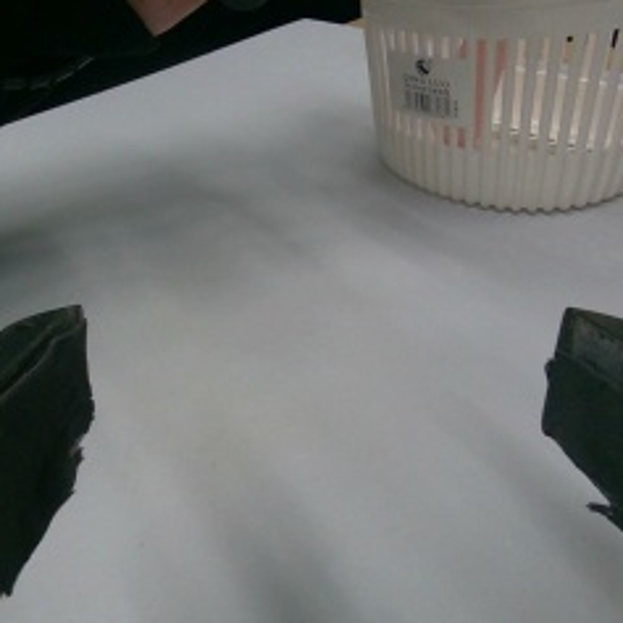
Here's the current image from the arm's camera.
- To get the barcode label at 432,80 over to the white slotted basket at 532,80, would it have to go right or left in the image? Answer in JSON.
- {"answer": "right"}
- Would a 1 cm gap between the fingers be wide enough for the barcode label? Answer in JSON.
- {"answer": false}
